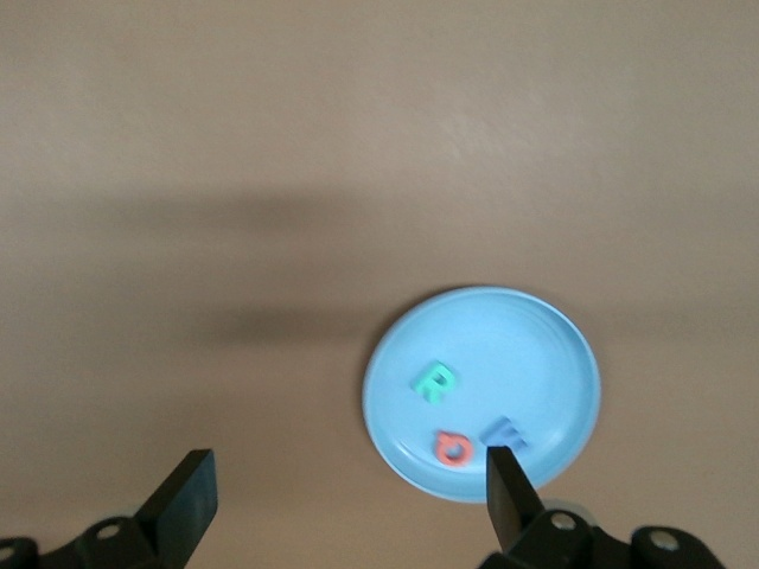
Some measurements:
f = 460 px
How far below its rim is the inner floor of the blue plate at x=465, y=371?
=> 2 cm
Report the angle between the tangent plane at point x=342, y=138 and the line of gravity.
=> 90 degrees
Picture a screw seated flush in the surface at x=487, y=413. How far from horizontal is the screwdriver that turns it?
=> 88 degrees
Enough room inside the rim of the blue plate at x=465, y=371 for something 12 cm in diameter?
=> yes
